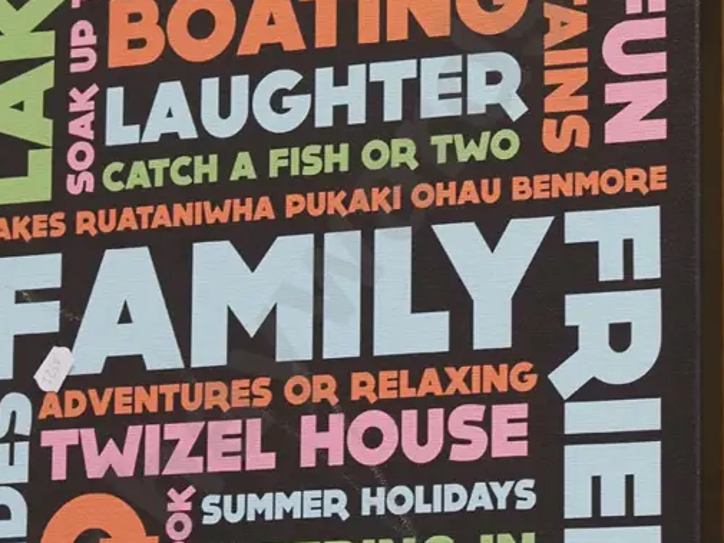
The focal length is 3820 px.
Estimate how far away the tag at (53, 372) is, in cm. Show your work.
Opposite edges: (67, 347), (42, 391)
True size ≈ 2.6 cm
Size in the image = √((67 - 42)² + (391 - 347)²) = 51 px
Depth = focal length × true size / size in the image = 3820 × 2.6 / 51 = 194.7 cm
